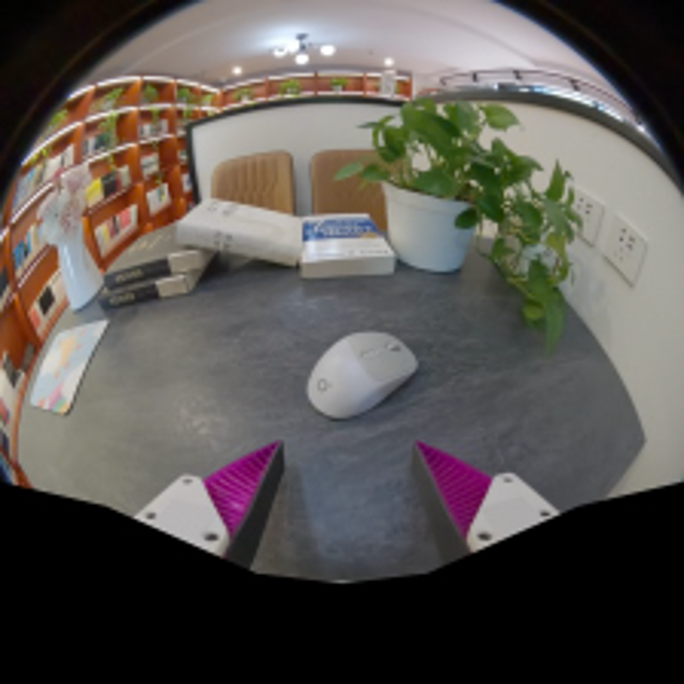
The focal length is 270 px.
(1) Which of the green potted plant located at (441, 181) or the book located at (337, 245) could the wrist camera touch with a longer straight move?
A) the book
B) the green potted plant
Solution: A)
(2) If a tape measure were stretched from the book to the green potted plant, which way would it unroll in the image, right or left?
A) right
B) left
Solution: A)
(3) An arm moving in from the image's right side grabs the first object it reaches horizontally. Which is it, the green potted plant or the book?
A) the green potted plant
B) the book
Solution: A)
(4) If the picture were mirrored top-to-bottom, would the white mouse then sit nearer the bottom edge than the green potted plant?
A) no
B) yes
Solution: A)
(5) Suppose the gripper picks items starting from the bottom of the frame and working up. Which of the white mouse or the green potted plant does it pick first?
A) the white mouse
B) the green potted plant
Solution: A)
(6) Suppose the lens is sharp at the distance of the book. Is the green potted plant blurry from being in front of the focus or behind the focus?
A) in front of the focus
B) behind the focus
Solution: A)
